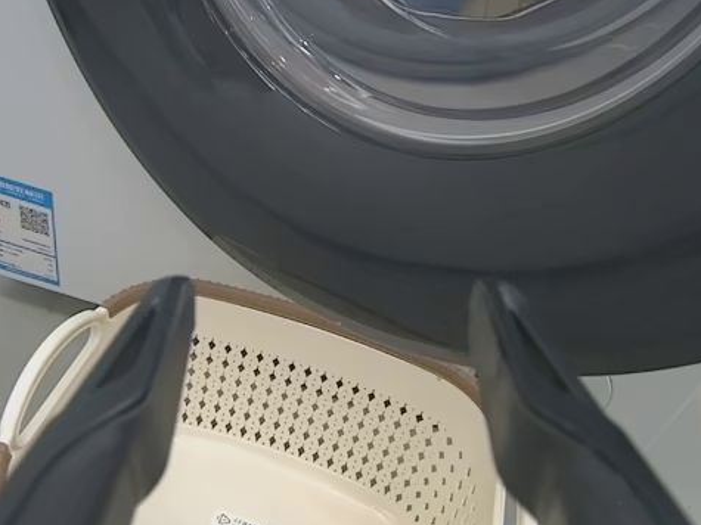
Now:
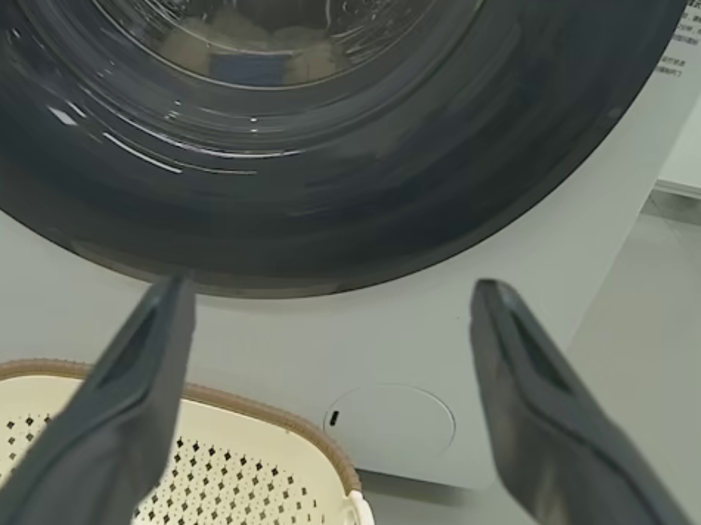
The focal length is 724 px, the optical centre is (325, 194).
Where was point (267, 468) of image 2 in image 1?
[412, 413]
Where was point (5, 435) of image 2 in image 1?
hidden
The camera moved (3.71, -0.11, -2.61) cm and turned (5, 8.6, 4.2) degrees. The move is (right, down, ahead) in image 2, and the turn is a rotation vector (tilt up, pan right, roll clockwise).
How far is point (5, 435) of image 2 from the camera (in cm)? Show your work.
In image 1: hidden, so can't triangulate
Estimated depth ≈ 50.6 cm
